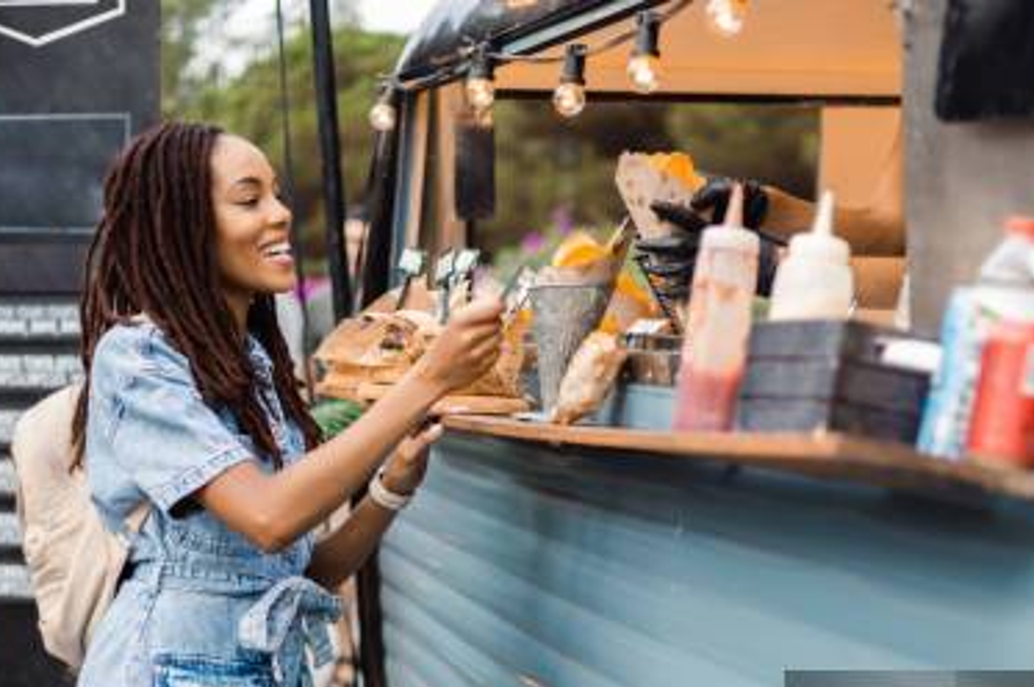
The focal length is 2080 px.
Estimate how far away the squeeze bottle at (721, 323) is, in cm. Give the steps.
Endpoints: (739, 183), (703, 431)
Physical size ~ 30.9 cm
Size in pixels = sqrt((739 - 703)**2 + (431 - 183)**2) = 251 px
Depth = focal length * physical size / size in pixels = 2080 * 30.9 / 251 = 256.1 cm
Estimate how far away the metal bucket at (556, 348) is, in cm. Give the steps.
Endpoints: (608, 280), (538, 410)
Physical size ~ 26.3 cm
Size in pixels = sqrt((608 - 538)**2 + (410 - 280)**2) = 148 px
Depth = focal length * physical size / size in pixels = 2080 * 26.3 / 148 = 369.6 cm
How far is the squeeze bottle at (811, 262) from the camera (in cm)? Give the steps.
Endpoints: (825, 190), (825, 319)
Physical size ~ 15.3 cm
Size in pixels = 319 - 190 = 129 px
Depth = focal length * physical size / size in pixels = 2080 * 15.3 / 129 = 246.7 cm
